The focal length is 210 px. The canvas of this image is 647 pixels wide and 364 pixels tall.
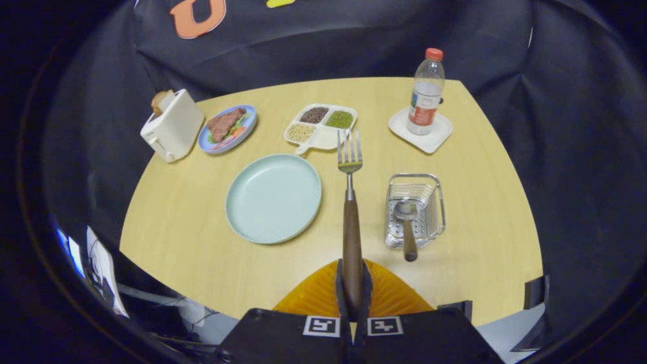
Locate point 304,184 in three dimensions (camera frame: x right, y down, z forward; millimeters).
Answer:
(-38, 7, 416)

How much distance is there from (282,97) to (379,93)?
1.072 ft

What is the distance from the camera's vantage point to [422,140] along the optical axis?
0.42 metres

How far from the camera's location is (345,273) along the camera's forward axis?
0.382 ft

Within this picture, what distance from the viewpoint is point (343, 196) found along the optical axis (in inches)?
15.36

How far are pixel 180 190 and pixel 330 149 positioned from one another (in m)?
0.46

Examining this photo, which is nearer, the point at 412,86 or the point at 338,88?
the point at 412,86

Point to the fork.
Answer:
[351,205]

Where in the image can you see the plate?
[273, 198]

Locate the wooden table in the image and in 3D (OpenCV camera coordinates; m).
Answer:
(197, 244), at (-0.297, 0.163, 0.393)

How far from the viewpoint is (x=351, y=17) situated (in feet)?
1.64

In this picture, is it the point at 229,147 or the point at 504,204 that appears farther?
the point at 229,147

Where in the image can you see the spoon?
(406,221)

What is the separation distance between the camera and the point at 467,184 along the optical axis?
33.5 cm

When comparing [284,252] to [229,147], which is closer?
[284,252]

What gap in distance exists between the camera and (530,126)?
1.677 ft

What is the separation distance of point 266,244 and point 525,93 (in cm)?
108.1

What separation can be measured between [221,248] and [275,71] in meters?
0.76

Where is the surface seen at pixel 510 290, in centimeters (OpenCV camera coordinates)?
(29.5, 22.2, 18.9)

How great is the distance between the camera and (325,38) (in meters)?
0.59

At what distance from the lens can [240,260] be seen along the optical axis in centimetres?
35.5
